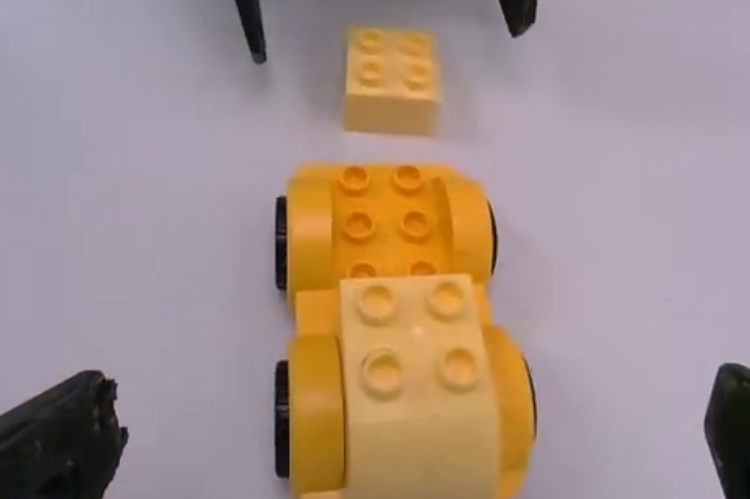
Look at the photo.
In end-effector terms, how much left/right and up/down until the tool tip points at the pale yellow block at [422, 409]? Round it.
Just 0.00 metres to the right and 0.03 metres down.
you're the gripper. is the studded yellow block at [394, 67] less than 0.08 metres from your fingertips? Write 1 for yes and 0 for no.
0
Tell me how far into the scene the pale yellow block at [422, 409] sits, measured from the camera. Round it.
0.13 metres, roughly.
